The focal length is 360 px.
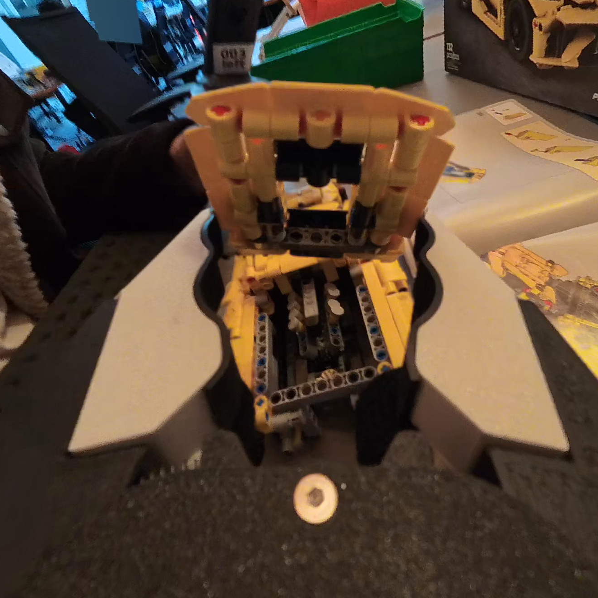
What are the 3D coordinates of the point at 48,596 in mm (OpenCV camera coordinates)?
(-28, 33, 49)

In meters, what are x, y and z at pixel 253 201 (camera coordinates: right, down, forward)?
(-0.014, -0.032, 0.112)

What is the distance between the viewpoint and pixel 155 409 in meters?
0.070

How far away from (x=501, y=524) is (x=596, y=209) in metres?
0.271

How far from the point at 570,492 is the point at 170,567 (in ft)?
0.183

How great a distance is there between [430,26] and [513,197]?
0.766 metres

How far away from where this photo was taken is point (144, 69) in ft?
11.947

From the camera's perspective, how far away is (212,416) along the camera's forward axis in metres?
0.076

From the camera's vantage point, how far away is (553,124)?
1.120 ft

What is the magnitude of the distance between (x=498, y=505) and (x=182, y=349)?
0.200ft

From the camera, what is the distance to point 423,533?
5.0 centimetres

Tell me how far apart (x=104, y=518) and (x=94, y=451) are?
14 mm

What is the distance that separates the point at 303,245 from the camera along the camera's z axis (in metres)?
0.135

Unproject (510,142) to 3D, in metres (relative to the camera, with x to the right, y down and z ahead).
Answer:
(0.217, -0.163, 0.340)

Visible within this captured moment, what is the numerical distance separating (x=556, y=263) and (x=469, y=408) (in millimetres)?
206

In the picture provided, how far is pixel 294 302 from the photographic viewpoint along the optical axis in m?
0.232

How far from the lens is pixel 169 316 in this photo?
3.46 inches

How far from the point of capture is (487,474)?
0.064 meters
